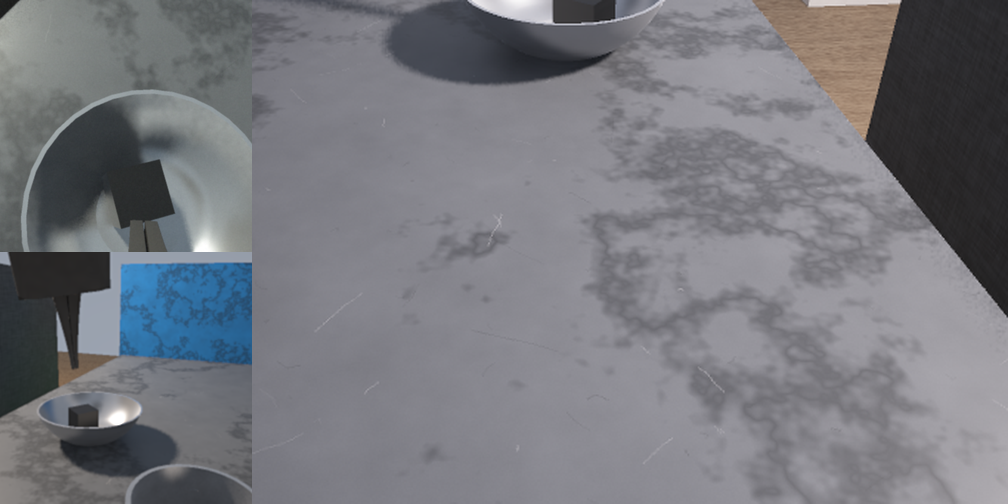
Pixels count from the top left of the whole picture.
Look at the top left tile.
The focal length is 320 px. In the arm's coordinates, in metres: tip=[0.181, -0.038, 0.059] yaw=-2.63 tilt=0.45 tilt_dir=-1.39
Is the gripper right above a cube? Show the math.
Cube: pixel (137, 193)
Where the gripper would land: (109, 219)
Gap right in the image ≈ 0.013 m
Gap up in the image ≈ 0.019 m
Image right, in the arm's axes = (cos(yaw), sin(yaw)) = (cos(-2.63), sin(-2.63)) = (-0.872, -0.490)
Image up, in the arm's axes = (-sin(yaw), cos(yaw)) = (0.490, -0.872)
Move = gap right × image right + gap up × image up = 0.013 × (-0.872, -0.490) + 0.019 × (0.490, -0.872) = (-0.002, -0.023) m
Target = tip + move = (0.181, -0.038) + (-0.002, -0.023) = (0.179, -0.061) m
Length of the move = √((-0.002)² + (-0.023)²) = 0.023 m
Lined up (within 0.02 m)? 0.023 ≥ 0.02, so no
